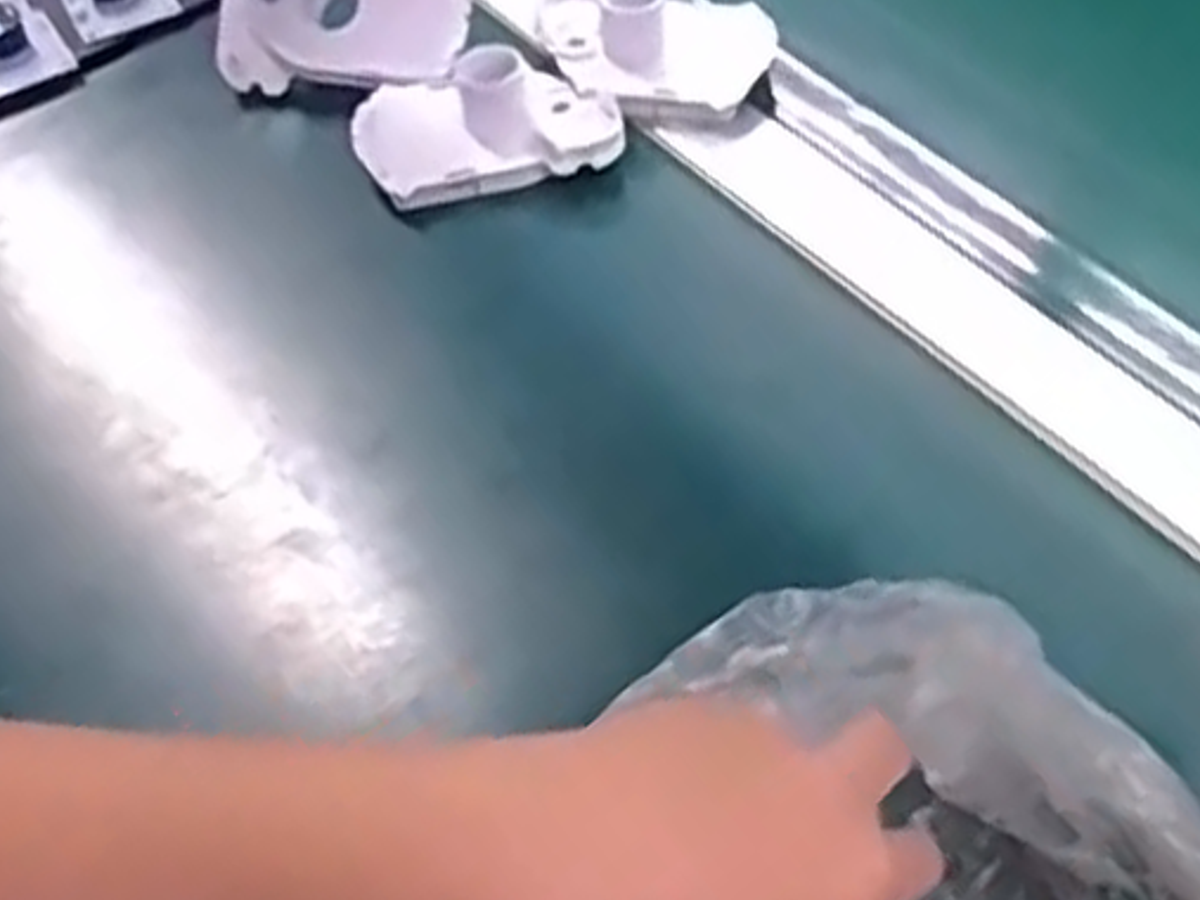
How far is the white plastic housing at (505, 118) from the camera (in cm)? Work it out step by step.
Edge pixels: (361, 166), (614, 104)
Actual size: about 10.2 cm
Apparent size = sqrt((614 - 361)^2 + (166 - 104)^2) = 260 px
Focal length: about 1550 px
Depth = focal length * actual size / apparent size = 1550 * 10.2 / 260 = 60.8 cm
